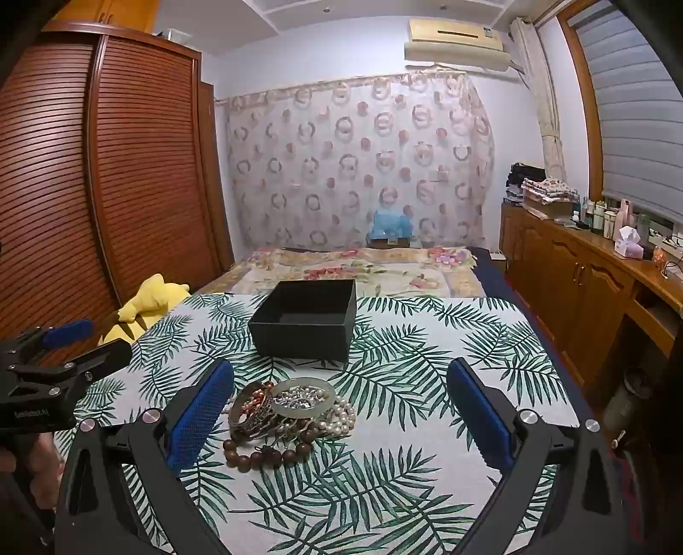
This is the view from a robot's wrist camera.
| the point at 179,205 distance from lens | 1114 mm |
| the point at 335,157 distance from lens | 1987 mm |
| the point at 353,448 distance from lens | 215 mm |
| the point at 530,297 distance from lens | 1480 mm |
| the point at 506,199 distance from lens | 1810 mm |
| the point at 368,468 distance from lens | 193 mm |
